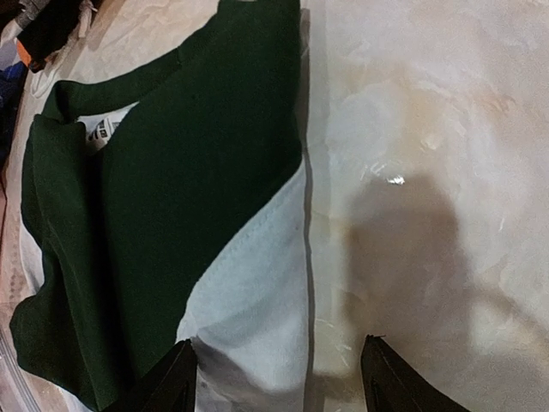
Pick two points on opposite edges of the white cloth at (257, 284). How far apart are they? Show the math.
Real span ~ 3.8 cm
Endpoints: (195, 284), (307, 284)
Span in pixels = 307 - 195 = 112 px
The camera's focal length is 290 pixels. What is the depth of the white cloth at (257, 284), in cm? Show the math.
Depth = focal length * real span / span in pixels = 290 * 3.8 / 112 = 9.8 cm
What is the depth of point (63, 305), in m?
0.15
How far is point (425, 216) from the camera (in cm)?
9.0
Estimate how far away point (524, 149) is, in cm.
7.5
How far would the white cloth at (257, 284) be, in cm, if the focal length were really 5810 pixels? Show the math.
Depth = focal length * real span / span in pixels = 5810 * 3.8 / 112 = 197.1 cm
